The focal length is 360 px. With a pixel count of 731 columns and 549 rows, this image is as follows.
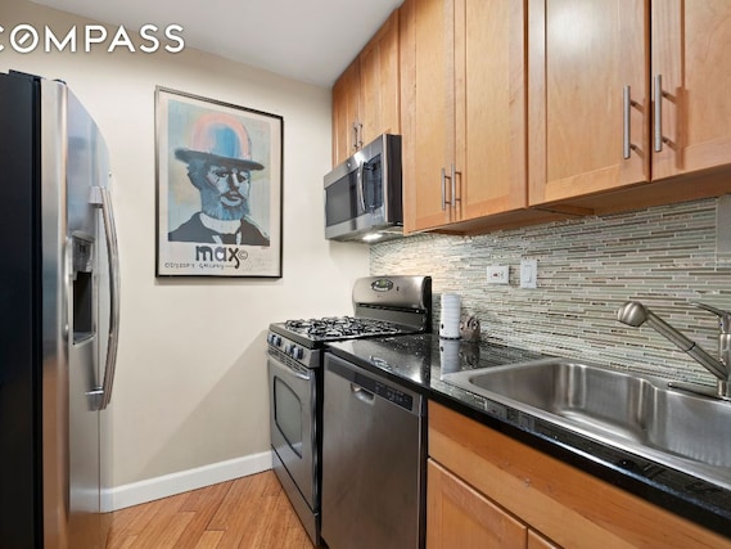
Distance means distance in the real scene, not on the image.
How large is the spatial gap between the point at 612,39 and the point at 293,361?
165 cm

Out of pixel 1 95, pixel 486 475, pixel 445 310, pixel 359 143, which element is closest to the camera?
pixel 486 475

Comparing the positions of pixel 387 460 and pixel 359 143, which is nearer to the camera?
pixel 387 460

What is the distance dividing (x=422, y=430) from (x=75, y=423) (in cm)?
111

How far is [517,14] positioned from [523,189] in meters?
0.54

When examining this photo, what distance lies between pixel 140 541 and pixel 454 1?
2689mm

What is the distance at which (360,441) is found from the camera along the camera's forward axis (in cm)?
130

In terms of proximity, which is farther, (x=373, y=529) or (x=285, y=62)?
(x=285, y=62)

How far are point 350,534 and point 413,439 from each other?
607 millimetres

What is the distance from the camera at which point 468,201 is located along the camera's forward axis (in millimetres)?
1327

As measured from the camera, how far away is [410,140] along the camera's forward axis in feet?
5.36

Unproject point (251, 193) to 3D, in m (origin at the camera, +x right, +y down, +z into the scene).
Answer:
(-0.72, -0.51, 2.24)

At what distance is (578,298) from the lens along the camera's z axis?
4.30ft

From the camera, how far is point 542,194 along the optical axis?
1058mm

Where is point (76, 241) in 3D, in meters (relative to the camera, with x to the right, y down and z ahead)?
(-0.95, -0.11, 1.18)

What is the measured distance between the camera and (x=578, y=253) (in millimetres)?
1315

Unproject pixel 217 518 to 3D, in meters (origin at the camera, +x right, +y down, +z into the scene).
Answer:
(-0.75, 1.25, 1.82)

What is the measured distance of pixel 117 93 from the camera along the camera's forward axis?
1.91m

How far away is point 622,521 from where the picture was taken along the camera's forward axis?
0.60m

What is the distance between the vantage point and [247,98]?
7.40 feet

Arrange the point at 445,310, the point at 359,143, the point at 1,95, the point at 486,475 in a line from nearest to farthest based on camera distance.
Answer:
1. the point at 486,475
2. the point at 1,95
3. the point at 445,310
4. the point at 359,143

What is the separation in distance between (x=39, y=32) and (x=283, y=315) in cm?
190

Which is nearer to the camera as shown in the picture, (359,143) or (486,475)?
(486,475)
